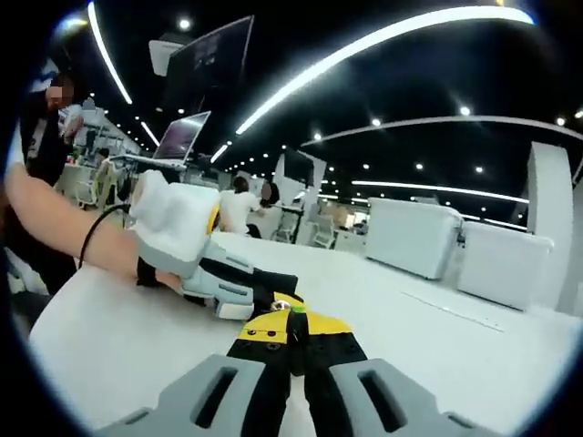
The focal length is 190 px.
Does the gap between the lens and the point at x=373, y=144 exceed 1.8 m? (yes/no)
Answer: yes
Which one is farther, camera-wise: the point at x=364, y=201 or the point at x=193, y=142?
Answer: the point at x=364, y=201
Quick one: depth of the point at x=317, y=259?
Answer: ~0.57 m
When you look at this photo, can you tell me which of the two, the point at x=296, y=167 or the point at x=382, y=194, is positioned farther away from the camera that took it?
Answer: the point at x=382, y=194
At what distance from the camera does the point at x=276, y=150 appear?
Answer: ~5.17 m
